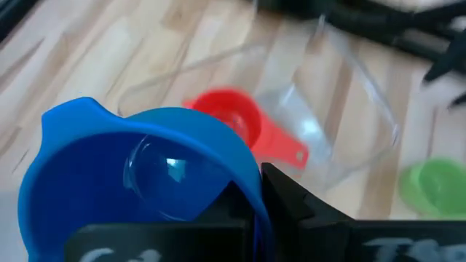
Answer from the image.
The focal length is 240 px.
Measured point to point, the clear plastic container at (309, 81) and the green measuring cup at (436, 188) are 8.6 inches apart.
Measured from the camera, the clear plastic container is 13.8 inches away.
